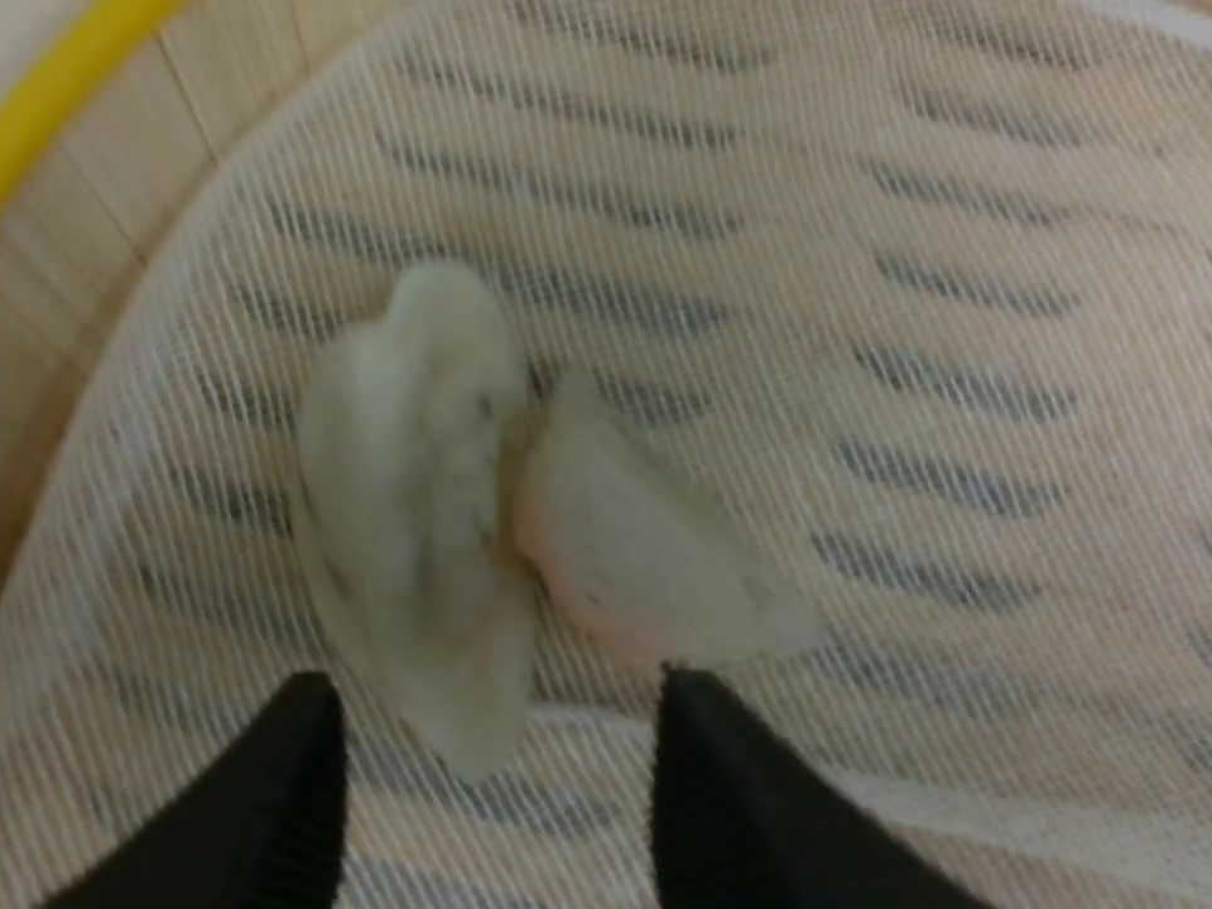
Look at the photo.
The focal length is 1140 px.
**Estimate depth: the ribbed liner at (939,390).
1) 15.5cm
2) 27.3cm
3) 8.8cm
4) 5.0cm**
1) 15.5cm

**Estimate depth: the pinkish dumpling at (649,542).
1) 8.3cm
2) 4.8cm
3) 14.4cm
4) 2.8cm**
3) 14.4cm

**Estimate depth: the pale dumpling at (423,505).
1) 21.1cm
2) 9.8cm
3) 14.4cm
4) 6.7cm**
3) 14.4cm

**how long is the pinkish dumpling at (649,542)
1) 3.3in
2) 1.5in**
2) 1.5in

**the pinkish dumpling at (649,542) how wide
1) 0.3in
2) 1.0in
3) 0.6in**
2) 1.0in

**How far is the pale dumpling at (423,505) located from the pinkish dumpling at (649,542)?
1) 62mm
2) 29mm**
2) 29mm

